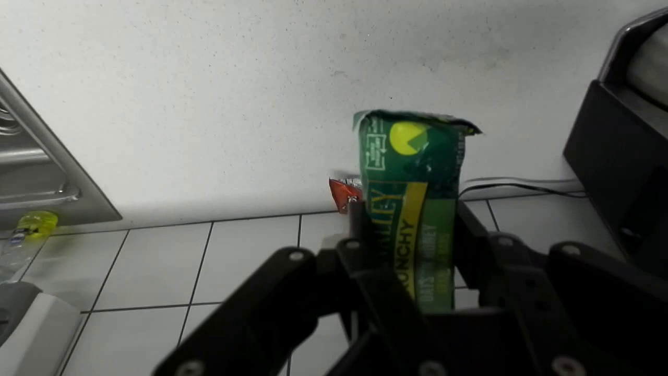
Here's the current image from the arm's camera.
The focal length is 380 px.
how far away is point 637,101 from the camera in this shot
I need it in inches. 21.9 inches
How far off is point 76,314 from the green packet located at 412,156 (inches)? 32.4 inches
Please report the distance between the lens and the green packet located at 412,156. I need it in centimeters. 13.9 centimeters
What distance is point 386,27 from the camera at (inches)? 21.7 inches
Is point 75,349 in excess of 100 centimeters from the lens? no
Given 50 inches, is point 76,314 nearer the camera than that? yes
